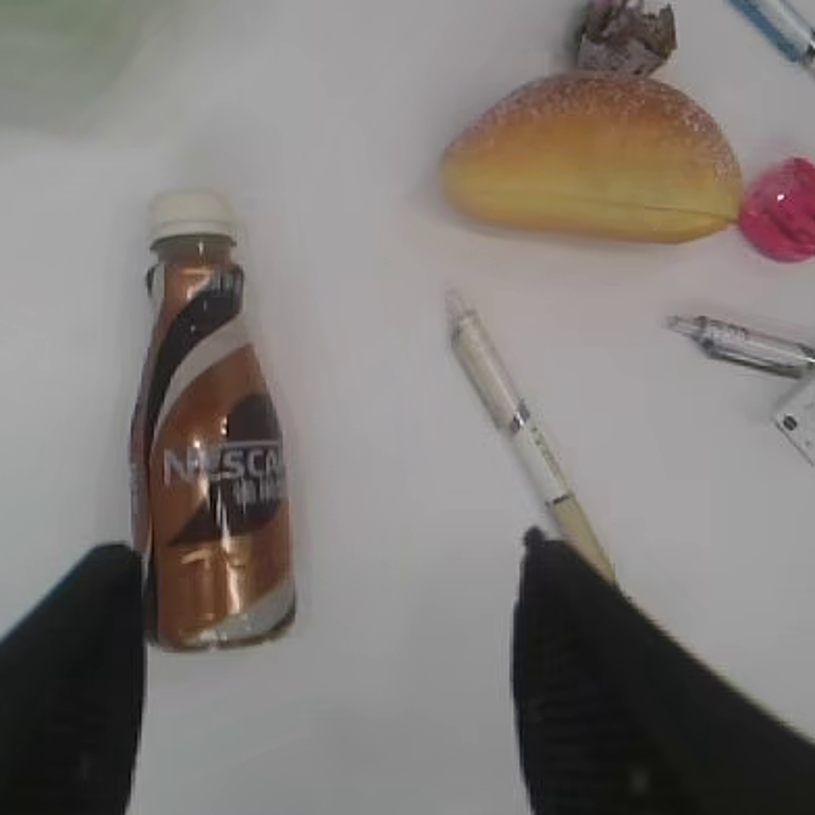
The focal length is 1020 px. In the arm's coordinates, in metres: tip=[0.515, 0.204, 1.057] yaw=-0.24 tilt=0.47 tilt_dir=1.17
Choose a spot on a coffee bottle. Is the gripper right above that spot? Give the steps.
Coffee bottle: at (208, 448)
Where the gripper would land: (265, 502)
Gap right in the image: about -0.021 m
Gap up in the image: about 0.019 m
Image right, in the arm's axes = (cos(yaw), sin(yaw)) = (cos(-0.24), sin(-0.24)) = (0.971, -0.238)
Image up, in the arm's axes = (-sin(yaw), cos(yaw)) = (0.238, 0.971)
Move = gap right * image right + gap up * image up = -0.021 * (0.971, -0.238) + 0.019 * (0.238, 0.971) = (-0.016, 0.023) m
Goal = tip + move = (0.515, 0.204) + (-0.016, 0.023) = (0.499, 0.227) m
Length of the move = sqrt((-0.016)^2 + 0.023^2) = 0.028 m
Lined up (within 0.02 m)? 0.028 >= 0.02, so no
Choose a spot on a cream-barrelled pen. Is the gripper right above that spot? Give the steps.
Cream-barrelled pen: at (470, 344)
Where the gripper would land: (265, 502)
Gap right in the image: about 0.084 m
Gap up in the image: about 0.063 m
Image right, in the arm's axes = (cos(yaw), sin(yaw)) = (cos(-0.24), sin(-0.24)) = (0.971, -0.238)
Image up, in the arm's axes = (-sin(yaw), cos(yaw)) = (0.238, 0.971)
Move = gap right * image right + gap up * image up = 0.084 * (0.971, -0.238) + 0.063 * (0.238, 0.971) = (0.097, 0.041) m
Goal = tip + move = (0.515, 0.204) + (0.097, 0.041) = (0.612, 0.245) m
Length of the move = sqrt(0.097^2 + 0.041^2) = 0.105 m
Lined up (within 0.02 m)? 0.105 >= 0.02, so no
